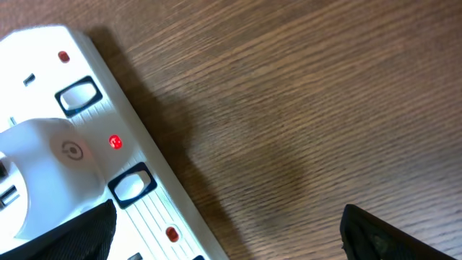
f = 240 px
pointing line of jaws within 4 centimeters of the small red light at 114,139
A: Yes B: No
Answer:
B
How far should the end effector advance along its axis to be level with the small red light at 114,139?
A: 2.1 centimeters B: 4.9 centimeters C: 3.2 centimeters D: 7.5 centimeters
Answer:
C
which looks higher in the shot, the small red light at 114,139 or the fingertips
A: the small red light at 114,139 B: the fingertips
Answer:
A
